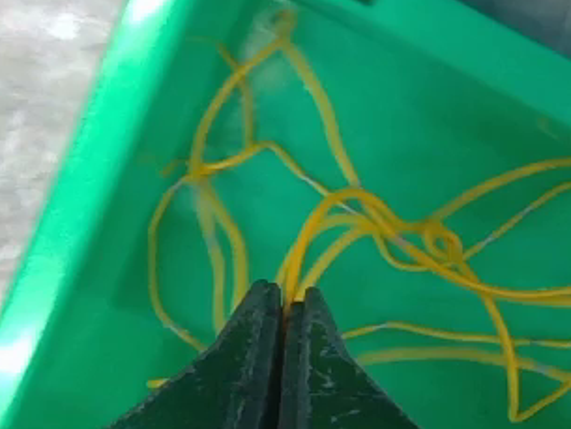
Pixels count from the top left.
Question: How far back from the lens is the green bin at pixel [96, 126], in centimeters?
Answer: 14.3 cm

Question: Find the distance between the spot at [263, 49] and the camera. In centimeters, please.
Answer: 21.3 cm

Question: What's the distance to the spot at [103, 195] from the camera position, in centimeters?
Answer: 14.6 cm

